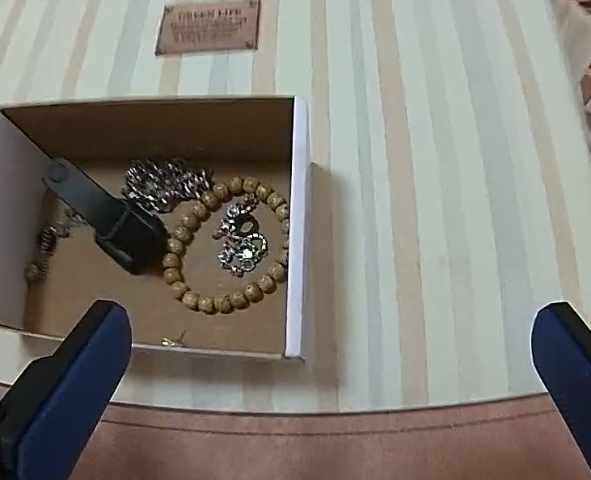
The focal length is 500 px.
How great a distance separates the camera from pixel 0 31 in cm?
34.9

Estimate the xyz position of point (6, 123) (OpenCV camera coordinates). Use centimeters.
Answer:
(-16.9, -6.1, 24.9)

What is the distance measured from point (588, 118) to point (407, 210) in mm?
454

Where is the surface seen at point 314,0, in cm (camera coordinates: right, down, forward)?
(1.2, -17.1, 32.9)

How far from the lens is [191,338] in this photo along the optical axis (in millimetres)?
269

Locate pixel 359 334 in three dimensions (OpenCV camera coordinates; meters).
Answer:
(0.034, 0.052, 0.265)

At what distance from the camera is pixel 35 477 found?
0.232 ft

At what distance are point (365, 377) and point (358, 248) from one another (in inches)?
2.83

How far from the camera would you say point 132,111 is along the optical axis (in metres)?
0.241

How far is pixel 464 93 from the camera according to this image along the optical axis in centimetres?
30.0

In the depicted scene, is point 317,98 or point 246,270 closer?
point 246,270

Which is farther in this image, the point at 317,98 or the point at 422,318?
the point at 317,98

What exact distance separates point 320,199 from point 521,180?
12.3 cm

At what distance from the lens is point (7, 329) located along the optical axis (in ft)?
0.806

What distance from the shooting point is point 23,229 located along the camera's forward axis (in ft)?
0.907

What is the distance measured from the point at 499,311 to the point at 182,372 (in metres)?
0.177

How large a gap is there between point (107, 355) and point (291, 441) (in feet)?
0.570

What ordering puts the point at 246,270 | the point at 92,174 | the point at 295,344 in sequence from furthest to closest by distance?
1. the point at 92,174
2. the point at 246,270
3. the point at 295,344

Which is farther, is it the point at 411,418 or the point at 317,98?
the point at 317,98

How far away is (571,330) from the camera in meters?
0.093

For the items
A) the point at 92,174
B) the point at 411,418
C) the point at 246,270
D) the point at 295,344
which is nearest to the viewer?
the point at 295,344

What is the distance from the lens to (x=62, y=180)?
0.788 feet

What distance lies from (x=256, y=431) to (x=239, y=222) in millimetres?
117
